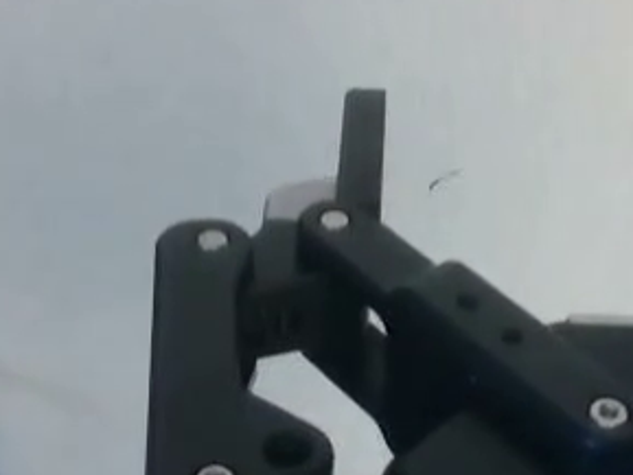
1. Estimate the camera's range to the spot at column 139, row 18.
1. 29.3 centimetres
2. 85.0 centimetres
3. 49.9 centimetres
3
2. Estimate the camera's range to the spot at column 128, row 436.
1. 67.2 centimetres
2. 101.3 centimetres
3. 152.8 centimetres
1
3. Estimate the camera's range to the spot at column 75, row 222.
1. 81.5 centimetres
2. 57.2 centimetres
2
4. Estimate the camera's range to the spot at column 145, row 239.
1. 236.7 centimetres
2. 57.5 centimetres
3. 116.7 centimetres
2
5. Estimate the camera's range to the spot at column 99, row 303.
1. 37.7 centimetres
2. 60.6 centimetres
2
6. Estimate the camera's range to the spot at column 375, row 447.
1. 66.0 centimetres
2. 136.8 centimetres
1
